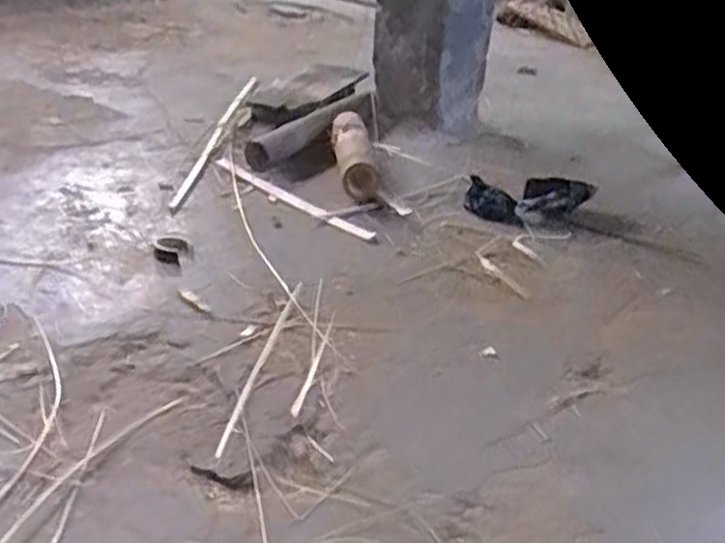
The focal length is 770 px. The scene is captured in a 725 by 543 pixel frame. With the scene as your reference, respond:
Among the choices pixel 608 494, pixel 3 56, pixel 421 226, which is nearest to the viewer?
pixel 608 494

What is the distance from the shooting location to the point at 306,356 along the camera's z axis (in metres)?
1.051

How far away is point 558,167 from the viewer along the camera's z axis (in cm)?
171.5

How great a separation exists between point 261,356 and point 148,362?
0.497 feet

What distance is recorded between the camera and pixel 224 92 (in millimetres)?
2163

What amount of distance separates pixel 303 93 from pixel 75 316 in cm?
90.7

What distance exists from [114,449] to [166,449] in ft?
0.191

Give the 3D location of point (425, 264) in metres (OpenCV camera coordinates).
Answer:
(0.106, -0.012, 1.286)

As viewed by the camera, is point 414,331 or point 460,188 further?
point 460,188

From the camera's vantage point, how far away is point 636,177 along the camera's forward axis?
173.8cm

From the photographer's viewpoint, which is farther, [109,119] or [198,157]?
[109,119]

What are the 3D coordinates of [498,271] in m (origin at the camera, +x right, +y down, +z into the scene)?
(0.226, -0.001, 1.281)

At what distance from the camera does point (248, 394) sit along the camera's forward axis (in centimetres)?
96.9

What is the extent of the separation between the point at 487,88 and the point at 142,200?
3.348ft

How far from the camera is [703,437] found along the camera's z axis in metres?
0.957

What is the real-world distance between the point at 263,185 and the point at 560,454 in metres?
0.865

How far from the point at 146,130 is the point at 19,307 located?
0.712 m

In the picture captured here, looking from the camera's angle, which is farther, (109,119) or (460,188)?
(109,119)

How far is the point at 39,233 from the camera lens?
130.4 centimetres

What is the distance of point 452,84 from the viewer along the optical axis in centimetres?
181.7

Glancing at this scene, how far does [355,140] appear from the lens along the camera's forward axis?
5.072 ft

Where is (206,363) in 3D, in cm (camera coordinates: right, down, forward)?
(-20.9, 12.3, 103.1)

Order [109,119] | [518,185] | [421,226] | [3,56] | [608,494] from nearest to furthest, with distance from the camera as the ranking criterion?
1. [608,494]
2. [421,226]
3. [518,185]
4. [109,119]
5. [3,56]
